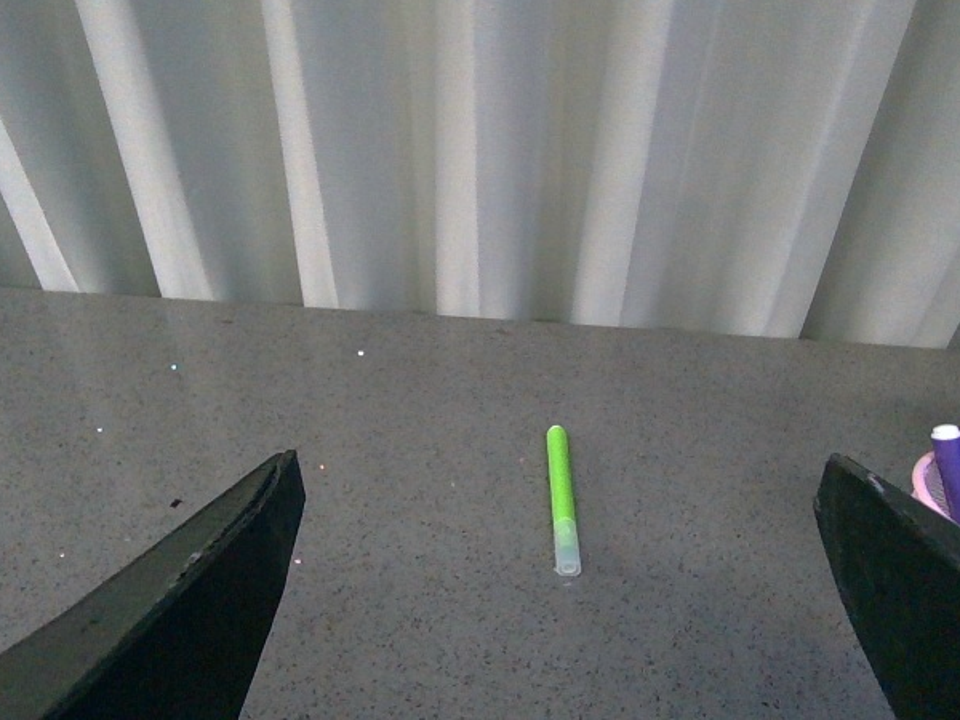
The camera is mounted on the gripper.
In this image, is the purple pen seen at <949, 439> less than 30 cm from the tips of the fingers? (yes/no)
no
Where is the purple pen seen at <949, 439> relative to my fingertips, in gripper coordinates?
24.9 cm right, then 15.6 cm down, then 20.6 cm forward
